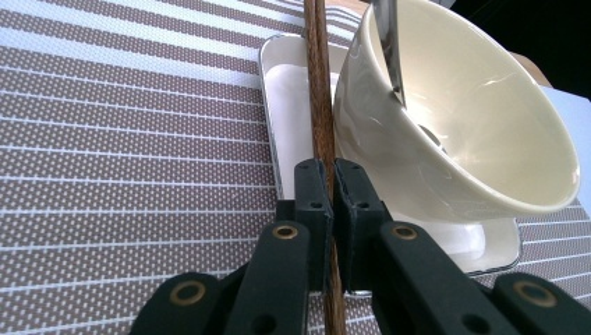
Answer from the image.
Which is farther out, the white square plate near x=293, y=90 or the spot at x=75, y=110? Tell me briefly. The white square plate near x=293, y=90 is the farther one.
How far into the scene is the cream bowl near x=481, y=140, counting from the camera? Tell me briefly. 18.2 cm.
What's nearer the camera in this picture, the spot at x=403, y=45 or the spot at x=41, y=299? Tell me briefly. The spot at x=41, y=299 is closer to the camera.
